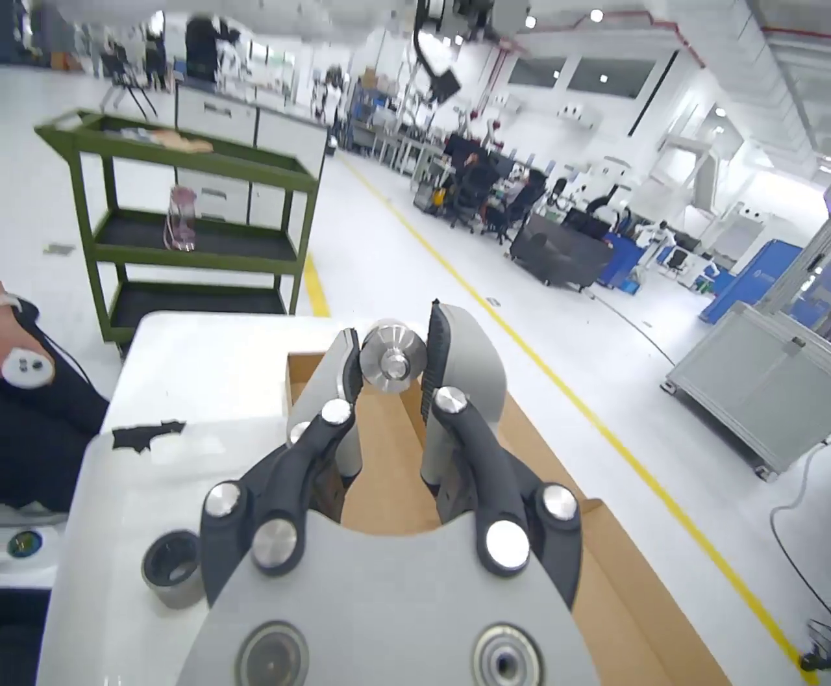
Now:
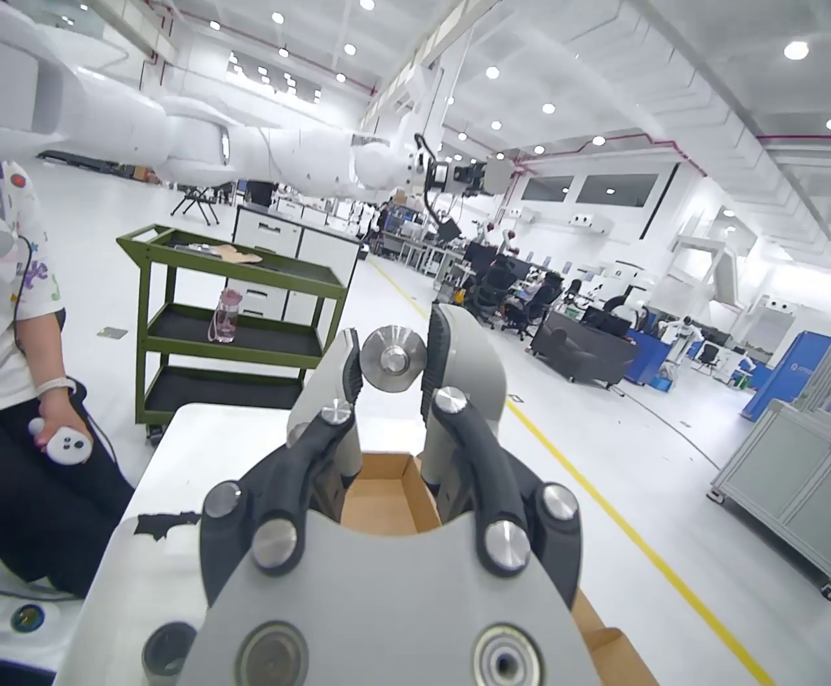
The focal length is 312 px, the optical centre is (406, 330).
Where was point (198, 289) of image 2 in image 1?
[144, 188]
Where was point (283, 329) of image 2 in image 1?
[250, 233]
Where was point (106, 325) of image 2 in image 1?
[50, 242]
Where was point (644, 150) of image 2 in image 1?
[644, 31]
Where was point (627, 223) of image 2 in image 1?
[617, 117]
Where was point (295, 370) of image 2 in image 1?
[268, 278]
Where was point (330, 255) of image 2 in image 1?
[294, 142]
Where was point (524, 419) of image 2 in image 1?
[501, 322]
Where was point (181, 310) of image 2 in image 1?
[128, 215]
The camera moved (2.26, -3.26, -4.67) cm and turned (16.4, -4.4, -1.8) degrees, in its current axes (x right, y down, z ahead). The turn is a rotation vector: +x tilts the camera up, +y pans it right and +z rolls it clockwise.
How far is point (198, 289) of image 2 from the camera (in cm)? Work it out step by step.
Same point in image 1: (144, 188)
Lens distortion: too large to triangulate
Estimated depth ≈ 238.0 cm
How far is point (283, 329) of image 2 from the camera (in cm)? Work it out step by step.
Same point in image 1: (250, 233)
Lens distortion: small
Without the rotation = (250, 233) rotated by (-16.4, 4.4, 1.8) degrees = (287, 323)
Parallax in y = 323 - 329 = -6 px, too small to triangulate
Estimated depth ≈ 143.6 cm
